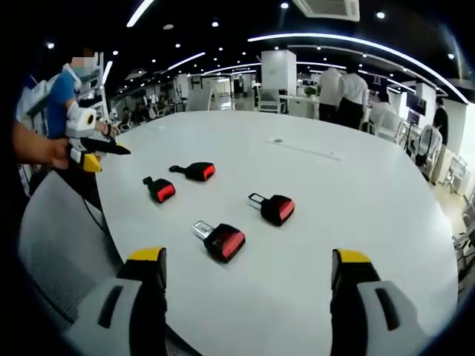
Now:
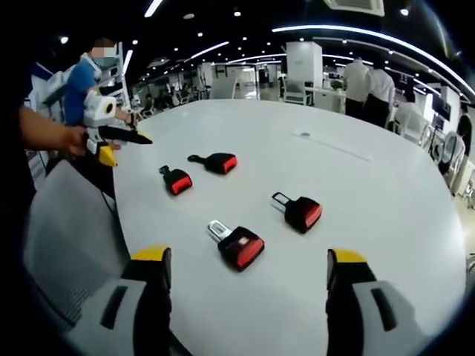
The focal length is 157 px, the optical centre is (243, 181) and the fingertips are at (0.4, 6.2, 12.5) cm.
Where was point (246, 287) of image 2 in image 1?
[233, 276]
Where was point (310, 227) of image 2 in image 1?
[285, 220]
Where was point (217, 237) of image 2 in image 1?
[202, 236]
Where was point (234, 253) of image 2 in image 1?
[220, 246]
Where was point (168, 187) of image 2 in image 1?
[154, 195]
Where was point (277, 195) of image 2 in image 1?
[252, 195]
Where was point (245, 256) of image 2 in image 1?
[229, 249]
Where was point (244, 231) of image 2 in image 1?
[226, 227]
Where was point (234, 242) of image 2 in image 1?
[219, 237]
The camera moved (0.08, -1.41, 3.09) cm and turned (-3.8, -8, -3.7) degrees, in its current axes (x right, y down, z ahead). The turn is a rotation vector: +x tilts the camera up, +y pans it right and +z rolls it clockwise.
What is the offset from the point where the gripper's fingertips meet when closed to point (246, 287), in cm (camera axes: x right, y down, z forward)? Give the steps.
In image 1: (233, 276)
Lens distortion: too large to triangulate
Depth ≈ 16.4 cm
Right of the camera ≈ 0.4 cm
Down from the camera ≈ 13.3 cm
Offset = (right, down, depth) − fingertips = (0.4, 13.3, 16.4) − (0.4, 6.2, 12.5) = (0.0, 7.1, 3.9) cm
Is that point where the fingertips would close? no
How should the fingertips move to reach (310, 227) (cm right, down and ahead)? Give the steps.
In image 1: (285, 220)
Lens distortion: too large to triangulate
Depth ≈ 21.9 cm
Right of the camera ≈ 10.4 cm
Down from the camera ≈ 7.1 cm
Offset = (right, down, depth) − fingertips = (10.4, 7.1, 21.9) − (0.4, 6.2, 12.5) = (10.0, 0.9, 9.4) cm
Is that point where the fingertips would close? no
